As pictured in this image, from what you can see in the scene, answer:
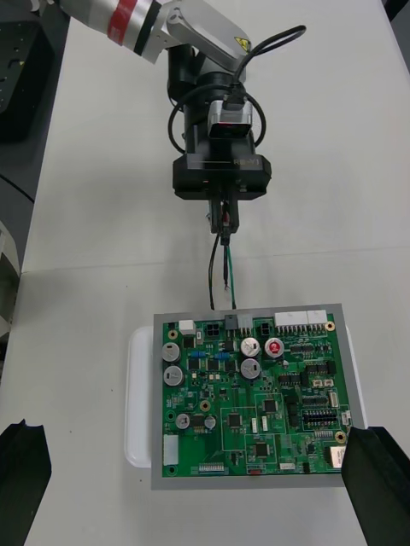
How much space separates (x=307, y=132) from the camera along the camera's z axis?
0.61 m

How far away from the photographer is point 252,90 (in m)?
0.67

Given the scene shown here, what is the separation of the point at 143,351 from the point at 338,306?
211 millimetres

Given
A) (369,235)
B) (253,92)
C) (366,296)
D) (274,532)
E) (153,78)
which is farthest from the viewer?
(153,78)

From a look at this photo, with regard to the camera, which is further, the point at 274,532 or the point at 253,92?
the point at 253,92

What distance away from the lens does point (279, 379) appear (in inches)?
12.21

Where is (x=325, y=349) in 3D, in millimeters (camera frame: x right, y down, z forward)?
(118, 72, 317)

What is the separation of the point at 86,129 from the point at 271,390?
2.024 feet

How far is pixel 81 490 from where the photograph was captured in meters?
0.42

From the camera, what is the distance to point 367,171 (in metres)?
0.57

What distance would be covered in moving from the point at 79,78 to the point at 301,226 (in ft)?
1.95

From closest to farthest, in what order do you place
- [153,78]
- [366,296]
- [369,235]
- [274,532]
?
[274,532] → [366,296] → [369,235] → [153,78]

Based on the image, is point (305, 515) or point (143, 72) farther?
point (143, 72)

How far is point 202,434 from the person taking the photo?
0.993 feet

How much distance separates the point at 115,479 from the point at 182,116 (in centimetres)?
62.6

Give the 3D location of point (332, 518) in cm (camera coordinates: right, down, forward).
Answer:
(15.4, 28.6, 38.7)

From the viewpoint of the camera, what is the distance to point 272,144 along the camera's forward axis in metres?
0.61

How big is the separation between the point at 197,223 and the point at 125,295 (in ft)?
0.55

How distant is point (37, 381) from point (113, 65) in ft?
2.22

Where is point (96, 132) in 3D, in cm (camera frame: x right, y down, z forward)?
(-20.8, -28.3, 66.7)

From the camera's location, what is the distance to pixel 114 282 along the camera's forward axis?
1.755 ft

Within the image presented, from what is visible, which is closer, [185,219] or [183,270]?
[183,270]

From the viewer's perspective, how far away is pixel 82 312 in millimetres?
521
